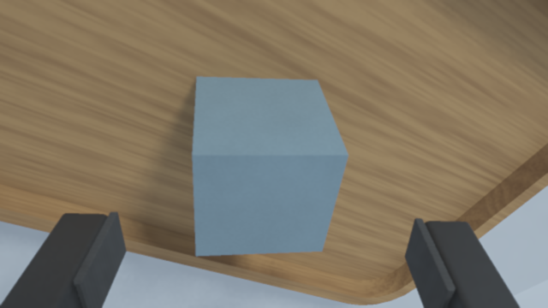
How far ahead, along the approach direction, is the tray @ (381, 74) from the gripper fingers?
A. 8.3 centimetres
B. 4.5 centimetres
B
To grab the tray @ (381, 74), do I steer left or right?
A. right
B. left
A
